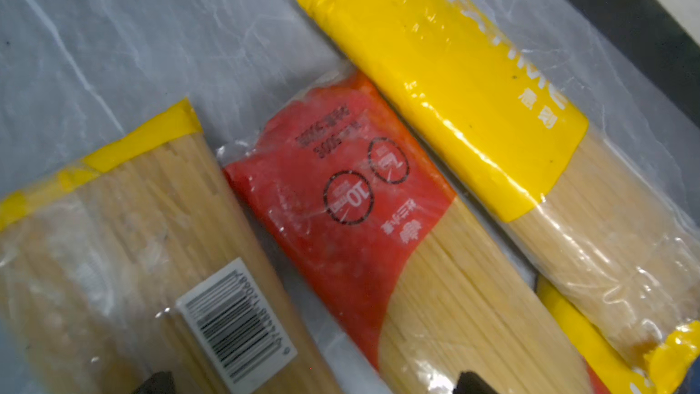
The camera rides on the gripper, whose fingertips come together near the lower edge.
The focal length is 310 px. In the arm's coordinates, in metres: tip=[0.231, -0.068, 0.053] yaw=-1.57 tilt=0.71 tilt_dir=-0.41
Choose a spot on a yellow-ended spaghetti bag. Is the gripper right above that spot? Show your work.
Yellow-ended spaghetti bag: pixel (606, 237)
Going straight down, the gripper lands at: (299, 376)
Gap right in the picture: about 0.149 m
Gap up in the picture: about 0.049 m
Picture right, in the arm's axes = (cos(yaw), sin(yaw)) = (cos(-1.57), sin(-1.57)) = (0.001, -1.000)
Picture up, in the arm's axes = (-sin(yaw), cos(yaw)) = (1.000, 0.001)
Move = gap right * picture right + gap up * picture up = 0.149 * (0.001, -1.000) + 0.049 * (1.000, 0.001) = (0.049, -0.149) m
Goal = tip + move = (0.231, -0.068) + (0.049, -0.149) = (0.280, -0.217) m
Distance to move = sqrt(0.049^2 + (-0.149)^2) = 0.157 m
Lined up (within 0.02 m)? 0.157 >= 0.02, so no
